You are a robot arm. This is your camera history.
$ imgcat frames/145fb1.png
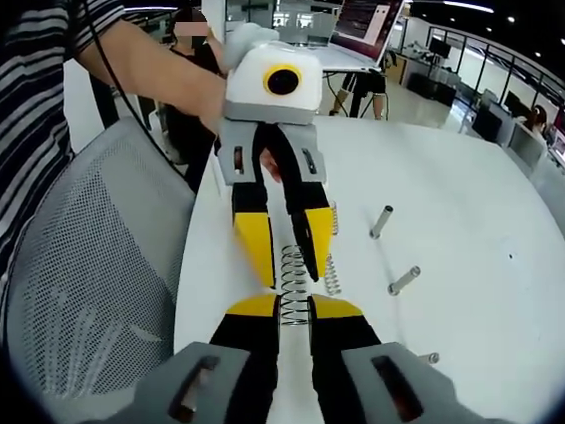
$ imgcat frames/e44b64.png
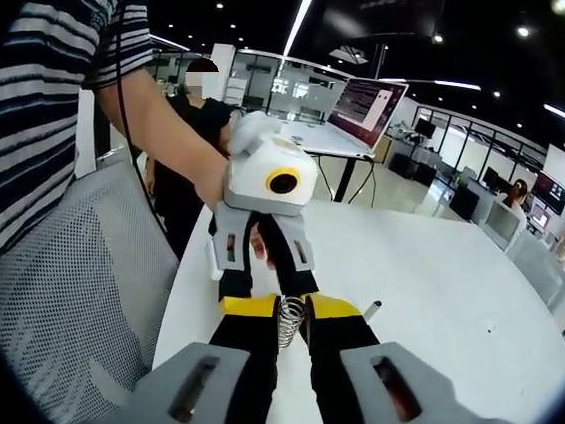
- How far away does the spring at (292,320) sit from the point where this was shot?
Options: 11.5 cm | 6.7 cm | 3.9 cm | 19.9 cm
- 11.5 cm
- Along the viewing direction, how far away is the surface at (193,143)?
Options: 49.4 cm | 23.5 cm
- 23.5 cm
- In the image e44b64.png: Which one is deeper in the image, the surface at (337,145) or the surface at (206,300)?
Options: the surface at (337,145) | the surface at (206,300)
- the surface at (337,145)
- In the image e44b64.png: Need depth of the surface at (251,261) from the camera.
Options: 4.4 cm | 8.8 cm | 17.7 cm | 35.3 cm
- 35.3 cm
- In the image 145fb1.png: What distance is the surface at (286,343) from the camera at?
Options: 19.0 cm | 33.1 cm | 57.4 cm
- 19.0 cm
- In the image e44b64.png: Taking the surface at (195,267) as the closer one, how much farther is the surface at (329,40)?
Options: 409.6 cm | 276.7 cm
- 276.7 cm
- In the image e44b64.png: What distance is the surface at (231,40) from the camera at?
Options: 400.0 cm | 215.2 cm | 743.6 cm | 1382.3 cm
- 400.0 cm
